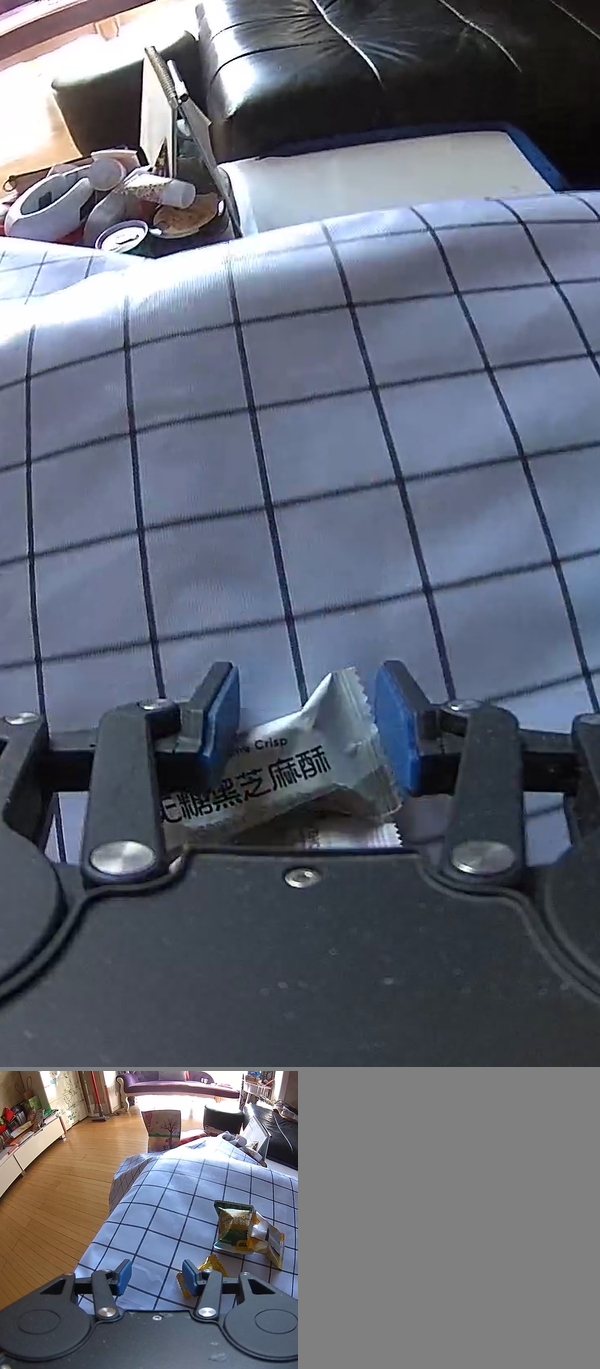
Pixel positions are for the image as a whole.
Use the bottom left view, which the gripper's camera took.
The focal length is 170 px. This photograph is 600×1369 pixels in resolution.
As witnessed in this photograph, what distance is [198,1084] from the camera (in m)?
1.58

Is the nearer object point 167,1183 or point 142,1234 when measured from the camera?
point 142,1234

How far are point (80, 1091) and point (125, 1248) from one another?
8.575ft

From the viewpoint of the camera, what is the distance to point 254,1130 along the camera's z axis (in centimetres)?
59.5

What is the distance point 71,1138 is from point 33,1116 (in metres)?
0.60

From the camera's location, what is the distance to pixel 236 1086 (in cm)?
157.8

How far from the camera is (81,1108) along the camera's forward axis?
195.9 centimetres

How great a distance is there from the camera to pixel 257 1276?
0.538ft

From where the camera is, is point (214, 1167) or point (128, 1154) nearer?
point (214, 1167)

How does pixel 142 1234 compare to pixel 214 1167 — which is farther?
pixel 214 1167

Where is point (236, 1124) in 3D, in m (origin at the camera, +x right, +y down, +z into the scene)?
(0.762, -0.857, 1.211)

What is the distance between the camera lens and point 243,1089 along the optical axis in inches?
56.54

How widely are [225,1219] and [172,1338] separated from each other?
16.7cm

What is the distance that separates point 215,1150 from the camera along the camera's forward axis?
0.40 m

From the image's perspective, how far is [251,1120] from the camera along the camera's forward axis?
0.63 meters

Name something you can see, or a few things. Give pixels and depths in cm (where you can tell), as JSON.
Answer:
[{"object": "small gold candy", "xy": [212, 1266]}, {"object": "green packet", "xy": [233, 1227], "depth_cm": 17.4}, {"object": "cloth", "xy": [176, 1199], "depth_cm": 23.1}, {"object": "yellow packet", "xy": [268, 1240], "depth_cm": 16.0}, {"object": "paper bag", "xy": [164, 1130], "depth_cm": 62.2}]

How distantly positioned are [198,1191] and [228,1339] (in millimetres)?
213

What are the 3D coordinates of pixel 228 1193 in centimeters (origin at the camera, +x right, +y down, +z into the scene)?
(11.4, -3.8, 22.6)
